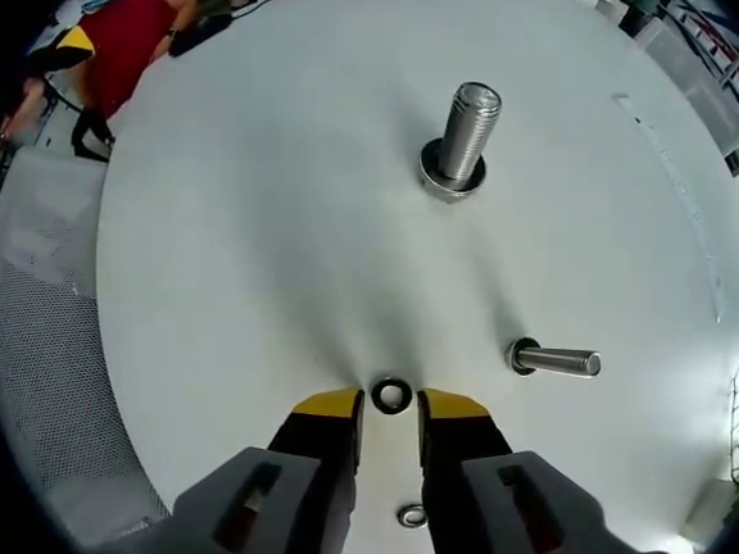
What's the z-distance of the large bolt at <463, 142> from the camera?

Approx. 100 millimetres

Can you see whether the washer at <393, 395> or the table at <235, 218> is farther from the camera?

The table

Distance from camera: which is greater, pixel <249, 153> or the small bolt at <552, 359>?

Pixel <249, 153>

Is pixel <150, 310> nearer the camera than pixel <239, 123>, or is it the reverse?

Pixel <150, 310>

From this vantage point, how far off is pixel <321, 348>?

Approx. 132 millimetres

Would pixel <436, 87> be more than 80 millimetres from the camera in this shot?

Yes

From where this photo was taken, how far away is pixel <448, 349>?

Approx. 128 millimetres

